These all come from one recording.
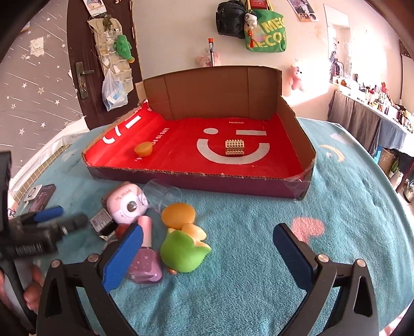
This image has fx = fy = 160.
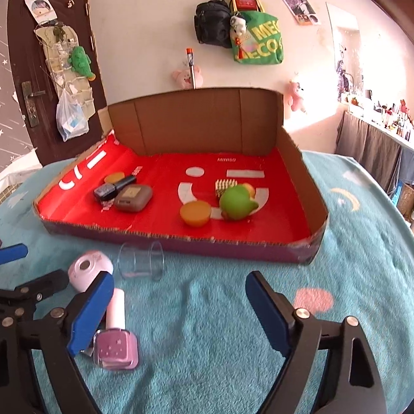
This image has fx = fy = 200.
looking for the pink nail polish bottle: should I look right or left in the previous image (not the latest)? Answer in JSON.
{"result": "left"}
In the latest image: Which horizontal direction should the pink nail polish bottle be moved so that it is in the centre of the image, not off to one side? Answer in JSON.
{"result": "right"}
